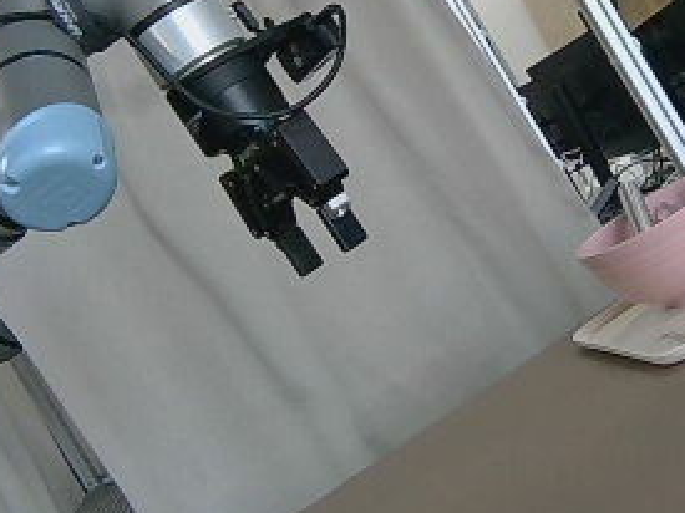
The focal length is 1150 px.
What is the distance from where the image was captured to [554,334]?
77.50 inches

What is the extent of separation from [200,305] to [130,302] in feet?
0.366

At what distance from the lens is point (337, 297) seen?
196.7 cm

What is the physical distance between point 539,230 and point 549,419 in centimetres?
91.4

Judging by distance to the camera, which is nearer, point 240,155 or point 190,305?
point 240,155

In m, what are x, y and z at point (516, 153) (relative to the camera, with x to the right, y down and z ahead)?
(0.302, -0.179, 1.976)

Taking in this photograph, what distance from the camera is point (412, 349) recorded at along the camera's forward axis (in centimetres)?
196.6

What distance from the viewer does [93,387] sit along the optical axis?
6.392 ft

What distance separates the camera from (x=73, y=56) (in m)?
0.833

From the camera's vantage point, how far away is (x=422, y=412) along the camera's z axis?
6.439 feet

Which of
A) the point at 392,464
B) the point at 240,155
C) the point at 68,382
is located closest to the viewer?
the point at 240,155

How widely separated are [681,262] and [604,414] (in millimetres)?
207

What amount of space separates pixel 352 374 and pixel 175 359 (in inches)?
11.39

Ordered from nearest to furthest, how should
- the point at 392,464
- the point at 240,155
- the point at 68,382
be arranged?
1. the point at 240,155
2. the point at 392,464
3. the point at 68,382

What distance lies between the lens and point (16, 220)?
769mm

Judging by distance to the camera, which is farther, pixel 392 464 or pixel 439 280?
pixel 439 280

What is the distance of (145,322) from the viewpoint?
1.957 m

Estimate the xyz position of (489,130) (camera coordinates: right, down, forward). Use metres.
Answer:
(0.254, -0.218, 1.977)

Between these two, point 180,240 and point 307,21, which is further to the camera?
point 180,240

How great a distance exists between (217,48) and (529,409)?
53.1cm

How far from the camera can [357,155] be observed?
197.2cm

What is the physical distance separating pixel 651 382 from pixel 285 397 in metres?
1.024

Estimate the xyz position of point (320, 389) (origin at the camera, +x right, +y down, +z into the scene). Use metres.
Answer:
(-0.035, 0.220, 1.960)
